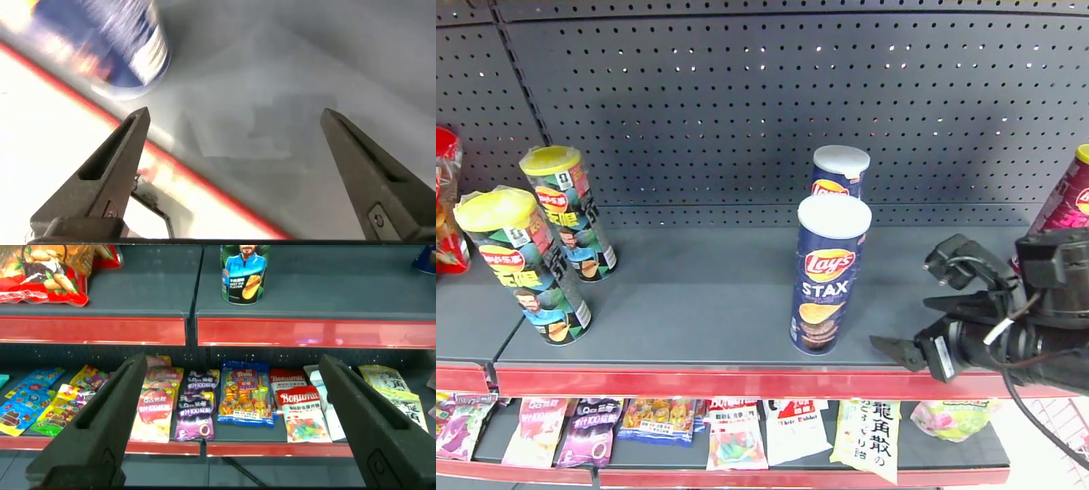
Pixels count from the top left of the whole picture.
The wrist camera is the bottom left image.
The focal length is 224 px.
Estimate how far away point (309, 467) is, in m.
0.882
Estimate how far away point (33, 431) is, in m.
0.657
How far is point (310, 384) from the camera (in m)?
0.707
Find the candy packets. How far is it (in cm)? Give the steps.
Location: (245, 394)
Edges: (221, 392), (270, 395)
Size in pixels = √((270 − 221)² + (395 − 392)²) = 49 px
Real size ≈ 14.7 cm
Depth = focal length × real size ÷ size in pixels = 224 × 14.7 ÷ 49 = 67.2 cm
